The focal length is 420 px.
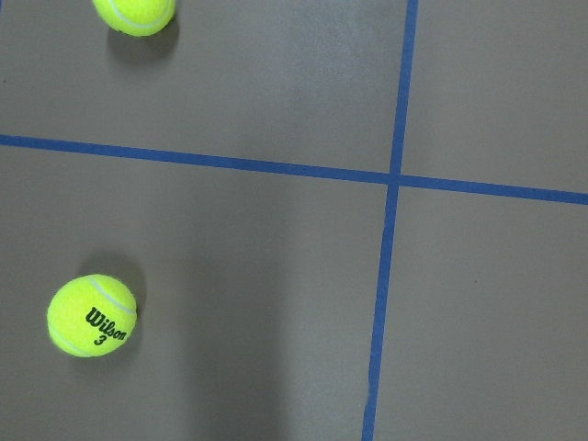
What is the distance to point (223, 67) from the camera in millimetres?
401

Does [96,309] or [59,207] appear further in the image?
[59,207]

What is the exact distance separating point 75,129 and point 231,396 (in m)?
0.29

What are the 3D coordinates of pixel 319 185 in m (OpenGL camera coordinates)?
(0.023, 0.031, -0.393)

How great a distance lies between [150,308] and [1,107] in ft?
0.80

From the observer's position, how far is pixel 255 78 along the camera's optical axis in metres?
0.40

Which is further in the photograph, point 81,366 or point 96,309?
point 81,366

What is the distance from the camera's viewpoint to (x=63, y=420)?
393mm

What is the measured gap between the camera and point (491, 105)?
38.9 centimetres

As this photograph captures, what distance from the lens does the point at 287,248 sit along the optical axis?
1.284 feet

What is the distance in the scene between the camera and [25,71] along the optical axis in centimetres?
41.0

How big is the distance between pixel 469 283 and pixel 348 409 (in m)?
0.16

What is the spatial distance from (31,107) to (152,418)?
1.042 ft

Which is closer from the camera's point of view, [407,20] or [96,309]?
[96,309]

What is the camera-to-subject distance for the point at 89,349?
1.108 feet

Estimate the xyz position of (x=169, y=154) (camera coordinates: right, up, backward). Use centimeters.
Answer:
(-11.7, 6.0, -39.9)

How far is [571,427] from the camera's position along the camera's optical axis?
374 mm

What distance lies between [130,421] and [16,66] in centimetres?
35.6

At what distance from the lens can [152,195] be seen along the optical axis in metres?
0.40

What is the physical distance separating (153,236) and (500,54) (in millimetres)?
363

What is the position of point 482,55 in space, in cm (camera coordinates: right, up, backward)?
(17.4, 15.1, -39.1)
